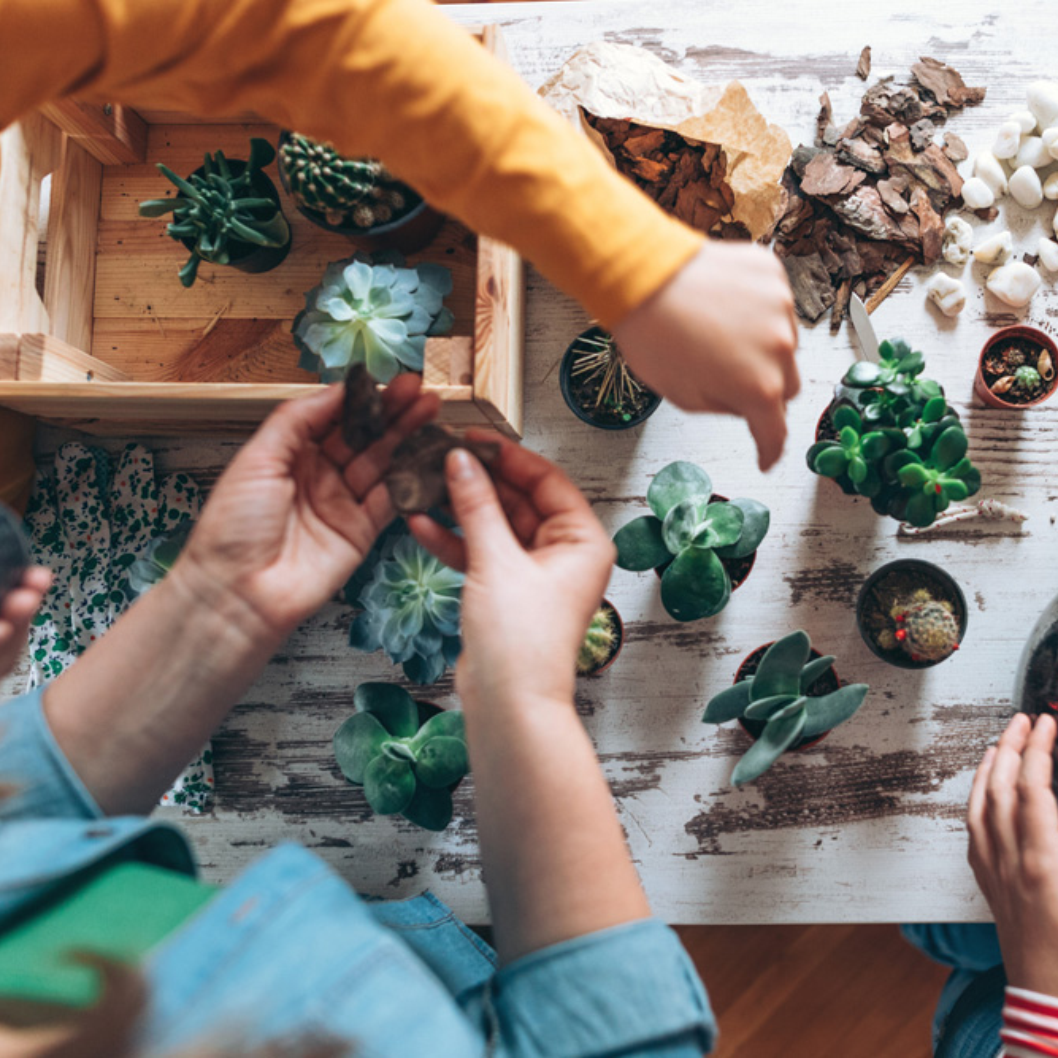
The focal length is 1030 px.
Query: I want the depth gap: how far behind point (95, 801) is the wooden tray located at (207, 337)?
(A) 28.1 cm
(B) 13.2 cm
(C) 6.2 cm
Result: (B)
Query: How far from the camera would you say point (766, 59) is?
(A) 59.6 cm
(B) 32.8 cm
(C) 108.4 cm
(D) 197.0 cm
Result: (A)
Query: how far away is the wooden tray located at (207, 337) from the crumpled brown paper located at (681, 115)
(A) 29.2 cm
(B) 45.7 cm
Result: (A)
Query: Estimate how far point (1033, 571) lies from point (95, 801) in the physical scene.
(A) 49.3 cm
(B) 22.5 cm
Result: (A)
Query: the depth at point (633, 69)?
(A) 26.6 cm
(B) 55.5 cm
Result: (B)
Query: Please give distance of point (766, 59) from point (633, 69).
(A) 13.5 cm
(B) 9.1 cm
(C) 20.1 cm
Result: (B)
Query: depth of the crumpled brown paper
(A) 20.4 cm
(B) 28.6 cm
(C) 40.1 cm
(D) 56.1 cm
Result: (D)
Query: Say the depth of point (1033, 571).
(A) 111.7 cm
(B) 30.5 cm
(C) 58.3 cm
Result: (C)
